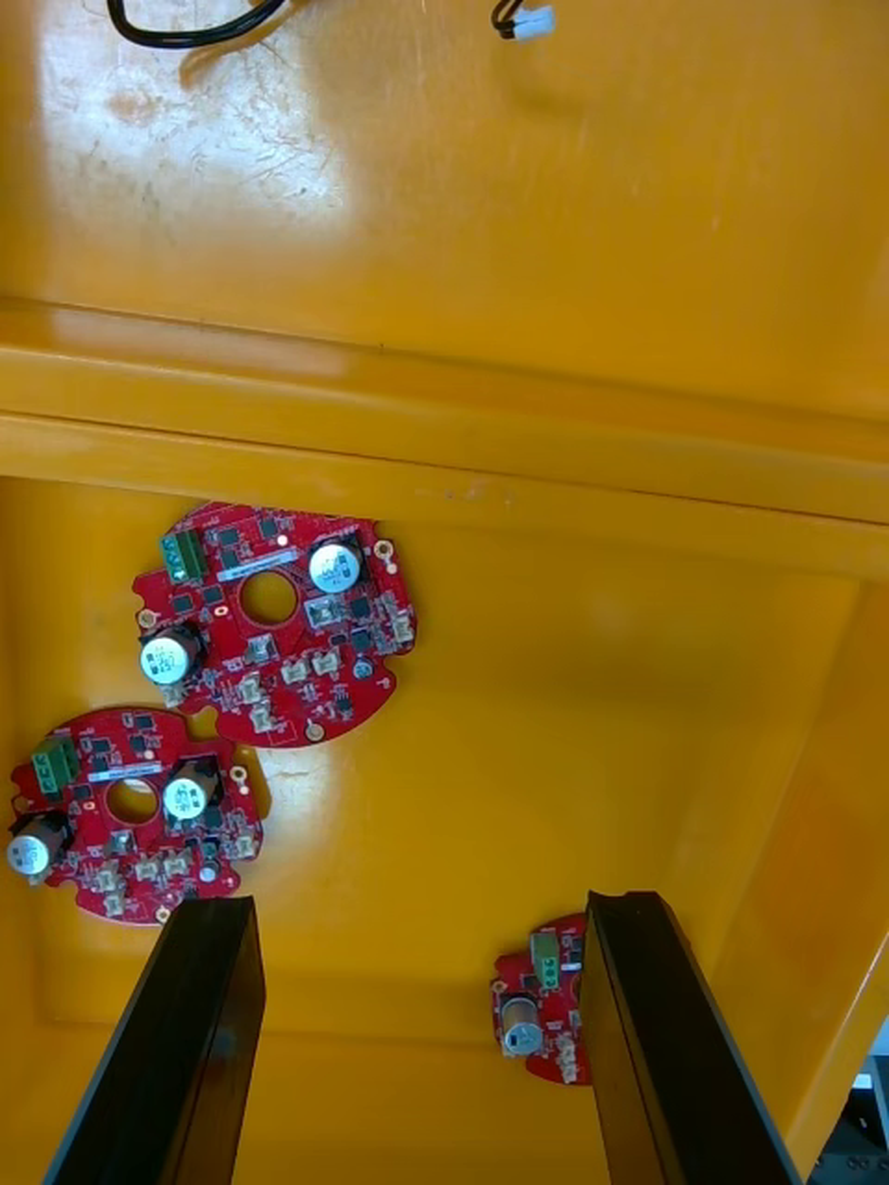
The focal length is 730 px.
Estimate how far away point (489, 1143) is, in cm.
31.6
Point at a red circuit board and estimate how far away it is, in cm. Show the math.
Pixel: (267, 686)
Opposite edges: (138, 615), (411, 640)
Span in the image = √((411 − 138)² + (640 − 615)²) = 274 px
Real span ≈ 9.4 cm
Depth = focal length × real span ÷ span in the image = 730 × 9.4 ÷ 274 = 25.0 cm
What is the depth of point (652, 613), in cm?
26.0
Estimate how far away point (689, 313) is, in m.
0.225
